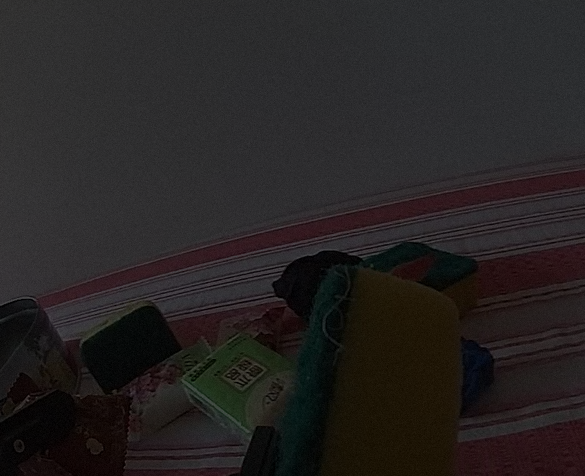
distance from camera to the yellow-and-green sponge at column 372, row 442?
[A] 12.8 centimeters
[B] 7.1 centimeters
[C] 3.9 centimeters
[B] 7.1 centimeters
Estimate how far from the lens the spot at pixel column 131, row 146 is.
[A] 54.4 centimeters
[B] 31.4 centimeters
[A] 54.4 centimeters
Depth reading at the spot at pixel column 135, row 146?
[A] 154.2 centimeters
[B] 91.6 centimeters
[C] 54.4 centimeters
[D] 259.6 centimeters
[C] 54.4 centimeters
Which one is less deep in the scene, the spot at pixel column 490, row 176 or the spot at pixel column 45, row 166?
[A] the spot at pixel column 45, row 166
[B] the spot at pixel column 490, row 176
[B] the spot at pixel column 490, row 176
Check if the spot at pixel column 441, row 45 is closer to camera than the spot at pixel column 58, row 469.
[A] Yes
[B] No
[B] No
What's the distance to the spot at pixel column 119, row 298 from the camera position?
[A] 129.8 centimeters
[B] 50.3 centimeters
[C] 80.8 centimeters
[B] 50.3 centimeters
